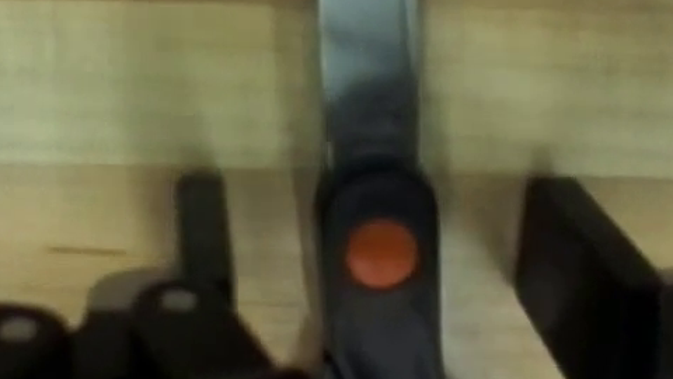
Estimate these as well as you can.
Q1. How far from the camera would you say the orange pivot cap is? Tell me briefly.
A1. 15.3 centimeters or so.

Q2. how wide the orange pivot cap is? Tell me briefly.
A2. My estimate is 1.1 centimeters.

